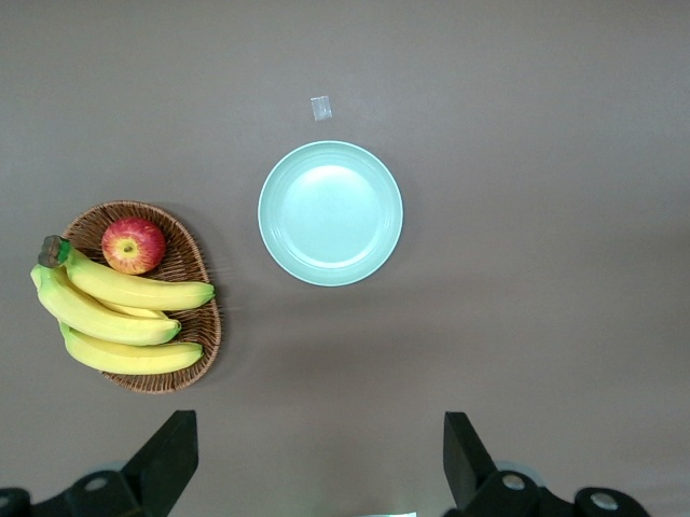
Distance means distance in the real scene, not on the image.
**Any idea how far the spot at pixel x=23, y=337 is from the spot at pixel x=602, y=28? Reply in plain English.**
Approximately 0.930 meters.

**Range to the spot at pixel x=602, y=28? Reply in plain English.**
I'd say 0.556 meters.

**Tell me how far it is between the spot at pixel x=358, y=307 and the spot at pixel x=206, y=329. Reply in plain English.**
approx 0.220 meters

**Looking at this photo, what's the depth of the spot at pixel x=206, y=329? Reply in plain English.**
0.596 meters, roughly.

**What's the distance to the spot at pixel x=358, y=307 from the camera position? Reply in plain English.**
0.615 meters from the camera.

